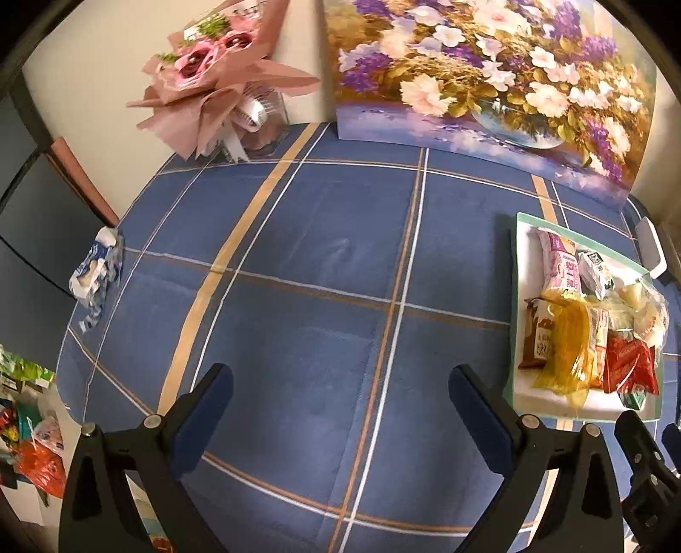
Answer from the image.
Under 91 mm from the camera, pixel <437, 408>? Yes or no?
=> No
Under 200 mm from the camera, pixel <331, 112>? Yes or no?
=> No
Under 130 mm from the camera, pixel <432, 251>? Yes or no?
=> No
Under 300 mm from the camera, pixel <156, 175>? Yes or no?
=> No
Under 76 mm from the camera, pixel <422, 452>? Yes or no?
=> No
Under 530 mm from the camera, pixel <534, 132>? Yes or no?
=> Yes
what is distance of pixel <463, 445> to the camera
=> 185 mm
